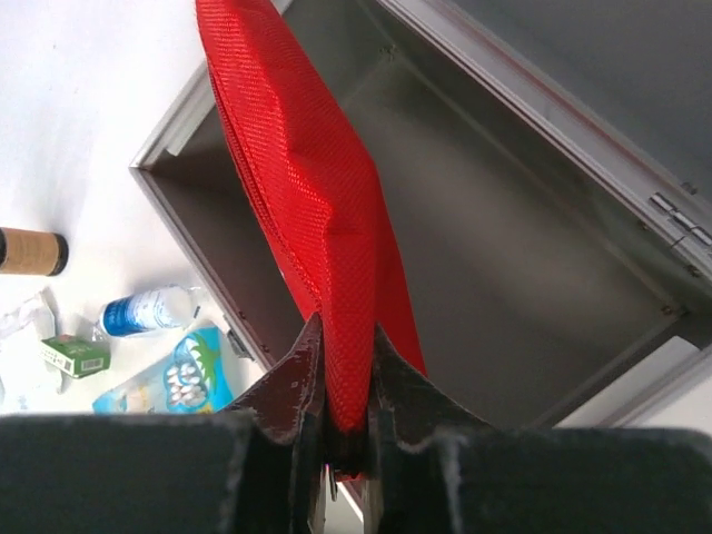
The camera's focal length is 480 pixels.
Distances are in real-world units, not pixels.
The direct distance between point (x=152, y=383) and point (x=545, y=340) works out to 31.3 centimeters.
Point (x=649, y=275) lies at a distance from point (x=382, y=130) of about 18.5 centimeters.
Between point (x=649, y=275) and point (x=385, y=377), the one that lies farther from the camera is point (x=649, y=275).
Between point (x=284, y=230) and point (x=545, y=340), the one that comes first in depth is point (x=284, y=230).
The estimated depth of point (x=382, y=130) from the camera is 32.9 centimeters.
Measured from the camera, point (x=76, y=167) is 48.3 centimeters away.
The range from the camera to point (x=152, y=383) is 40.1 centimeters.
